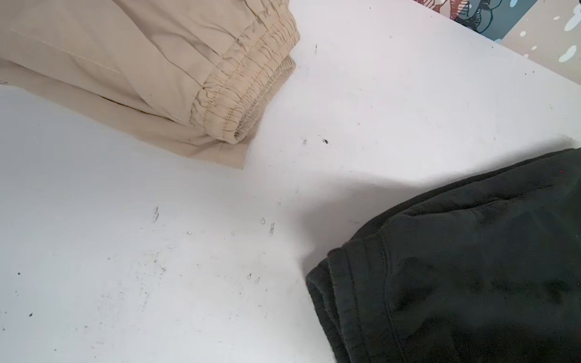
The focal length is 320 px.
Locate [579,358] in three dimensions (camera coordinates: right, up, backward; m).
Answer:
(0.303, -0.173, -0.302)

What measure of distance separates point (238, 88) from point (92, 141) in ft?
0.421

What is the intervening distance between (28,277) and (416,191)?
356 millimetres

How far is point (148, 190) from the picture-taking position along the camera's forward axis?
0.917ft

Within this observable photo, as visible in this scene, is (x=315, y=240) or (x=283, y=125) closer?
(x=315, y=240)

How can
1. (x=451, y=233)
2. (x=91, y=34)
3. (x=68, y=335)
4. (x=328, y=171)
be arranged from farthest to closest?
(x=328, y=171), (x=451, y=233), (x=91, y=34), (x=68, y=335)

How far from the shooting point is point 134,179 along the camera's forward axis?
28.0 cm

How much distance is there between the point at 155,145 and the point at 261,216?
0.107 m

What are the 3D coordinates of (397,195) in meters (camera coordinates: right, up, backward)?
(0.119, -0.016, -0.346)

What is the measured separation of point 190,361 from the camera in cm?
24.2

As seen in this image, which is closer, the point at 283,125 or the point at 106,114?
the point at 106,114

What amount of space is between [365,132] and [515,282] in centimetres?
21.9

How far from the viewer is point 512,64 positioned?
0.487 meters

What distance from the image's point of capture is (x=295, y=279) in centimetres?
28.5

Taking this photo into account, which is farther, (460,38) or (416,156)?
(460,38)

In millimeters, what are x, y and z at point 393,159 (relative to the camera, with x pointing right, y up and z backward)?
(119, 23, -362)

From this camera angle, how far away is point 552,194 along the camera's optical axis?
1.196 ft

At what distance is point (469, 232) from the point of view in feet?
0.993

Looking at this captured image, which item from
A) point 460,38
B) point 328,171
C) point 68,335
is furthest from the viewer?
point 460,38

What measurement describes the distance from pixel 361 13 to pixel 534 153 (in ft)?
0.987

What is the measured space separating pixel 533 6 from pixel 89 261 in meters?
0.624

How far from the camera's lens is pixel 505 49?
0.496m

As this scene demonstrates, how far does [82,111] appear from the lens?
0.276 meters
